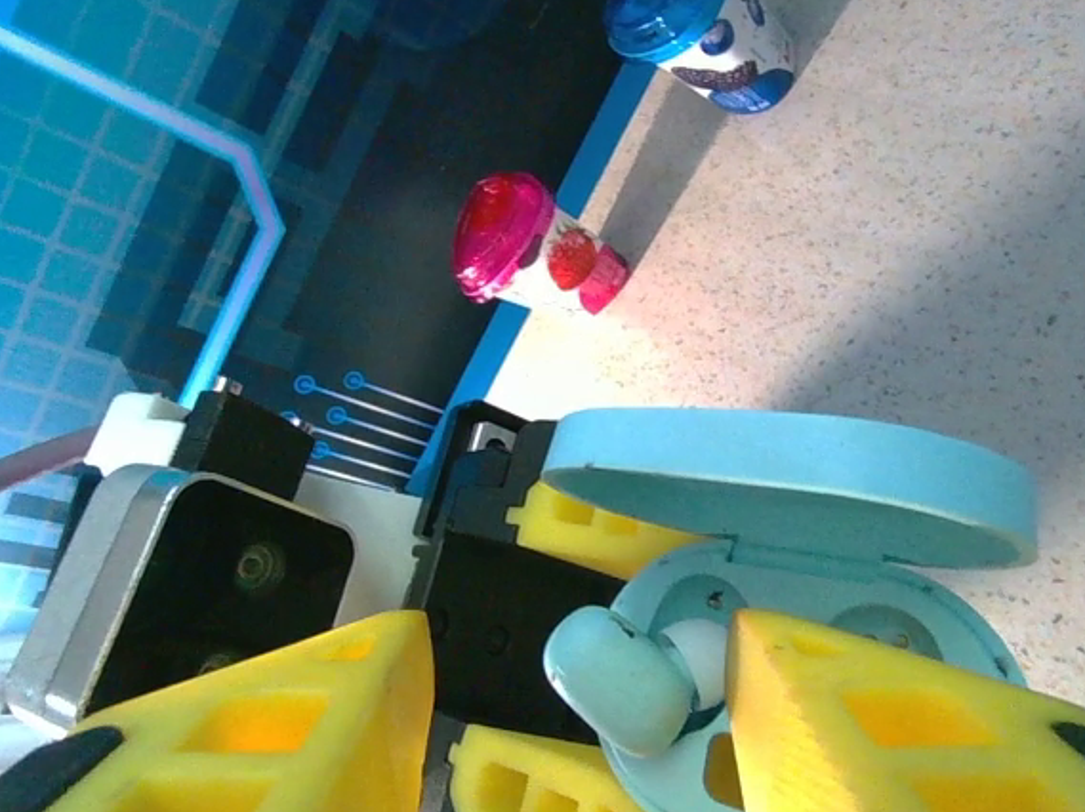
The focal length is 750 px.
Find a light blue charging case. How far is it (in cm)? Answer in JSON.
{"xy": [803, 473], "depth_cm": 8.1}
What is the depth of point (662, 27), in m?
0.44
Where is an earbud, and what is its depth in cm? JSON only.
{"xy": [634, 687], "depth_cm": 10.4}
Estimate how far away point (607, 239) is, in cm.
60.0
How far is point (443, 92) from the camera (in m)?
0.63
